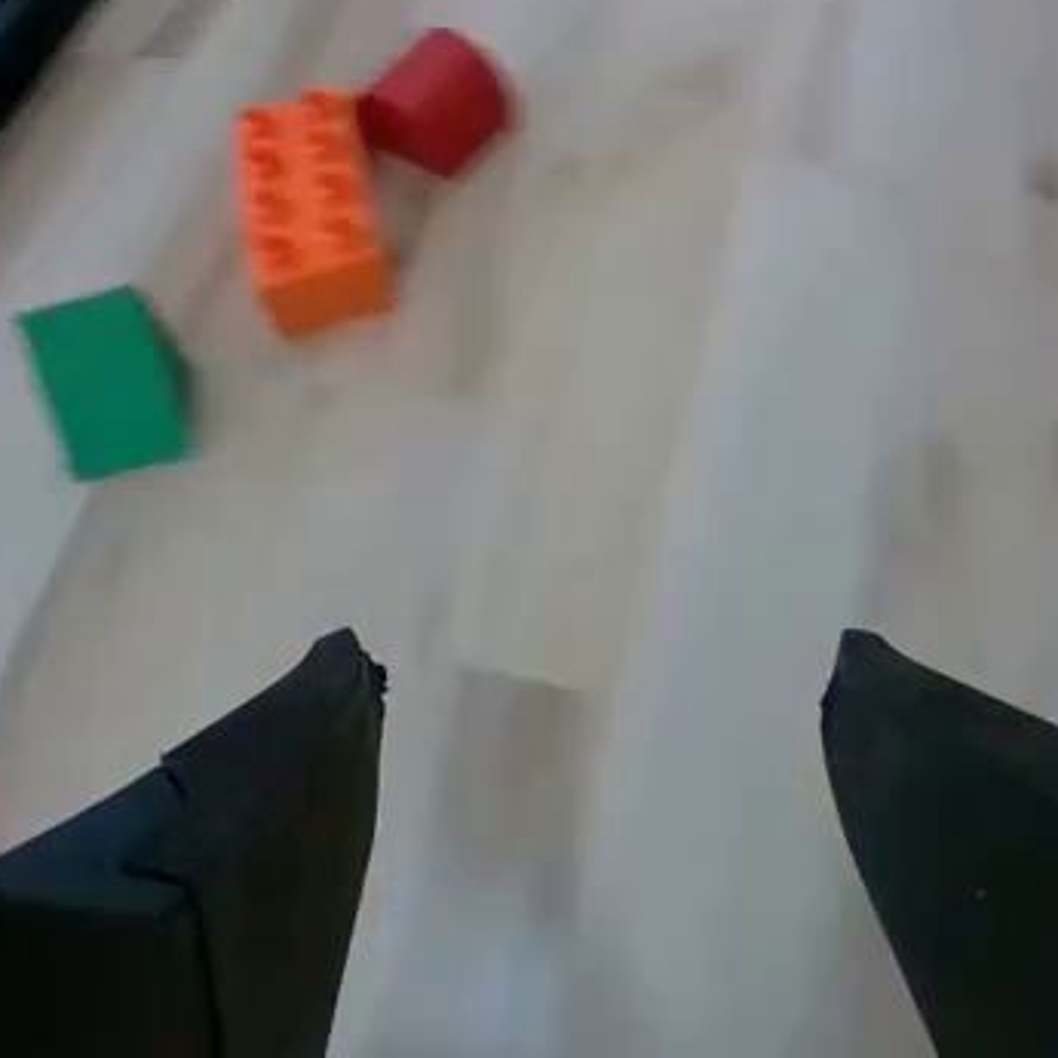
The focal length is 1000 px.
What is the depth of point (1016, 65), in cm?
25.9
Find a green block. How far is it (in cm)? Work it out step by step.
Pixel: (102, 381)
Edges: (89, 296), (137, 468)
Apparent size = √((137 − 89)² + (468 − 296)²) = 179 px
True size ≈ 4.1 cm
Depth = focal length × true size / apparent size = 1000 × 4.1 / 179 = 22.9 cm
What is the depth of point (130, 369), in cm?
22.9
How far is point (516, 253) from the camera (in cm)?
25.3
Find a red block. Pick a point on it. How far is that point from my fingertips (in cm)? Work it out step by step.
Where the fingertips would meet: at (597, 689), depth ≈ 11.0 cm
Red block: at (433, 96), depth ≈ 25.9 cm
Forward = object depth − fingertip depth = 25.9 − 11.0 = 14.9 cm
Right of the fingertips ≈ -2.9 cm
Down from the fingertips ≈ -12.9 cm
Total distance = √(forward² + right² + down²) = √(14.9² + (-2.9)² + (-12.9)²) = 19.9 cm
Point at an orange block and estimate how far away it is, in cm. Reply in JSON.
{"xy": [311, 210], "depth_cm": 24.2}
